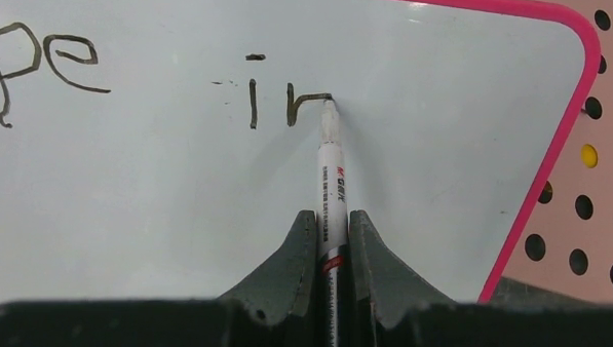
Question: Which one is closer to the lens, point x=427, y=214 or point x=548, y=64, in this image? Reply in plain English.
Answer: Pretty sure it's point x=548, y=64.

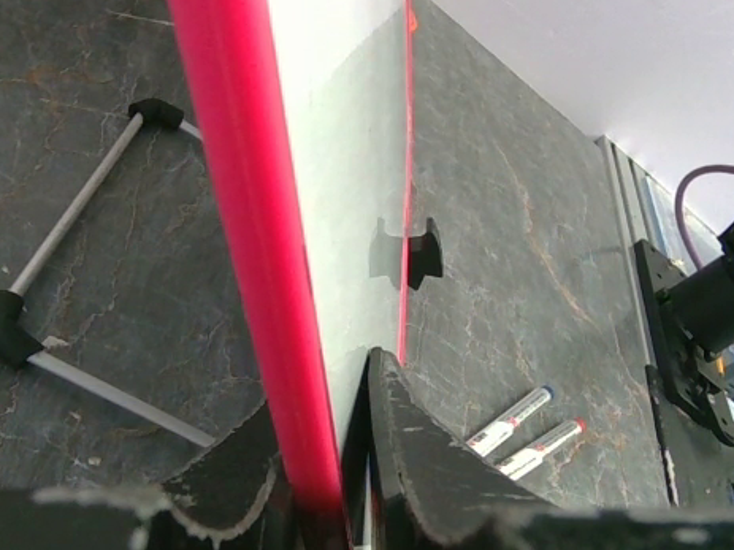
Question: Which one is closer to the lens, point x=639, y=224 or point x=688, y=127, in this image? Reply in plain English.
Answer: Pretty sure it's point x=639, y=224.

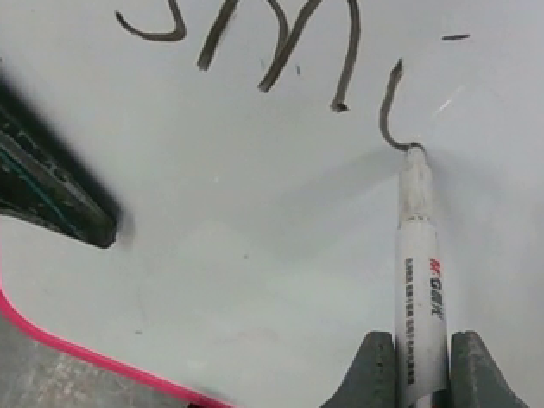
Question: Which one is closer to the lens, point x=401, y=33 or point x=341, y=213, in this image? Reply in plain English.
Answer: Pretty sure it's point x=401, y=33.

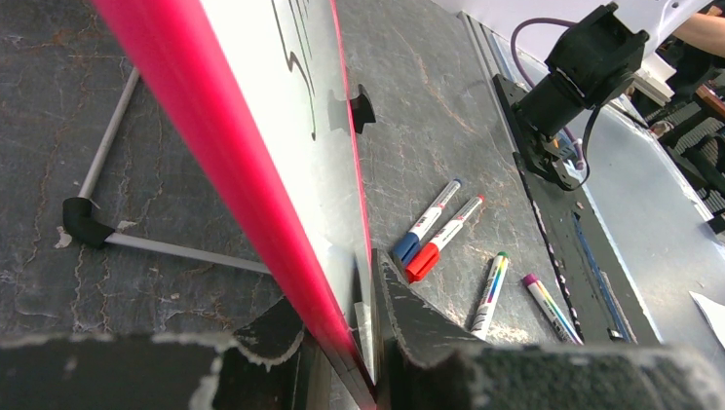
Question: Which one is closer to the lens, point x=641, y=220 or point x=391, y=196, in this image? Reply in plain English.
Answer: Pretty sure it's point x=391, y=196.

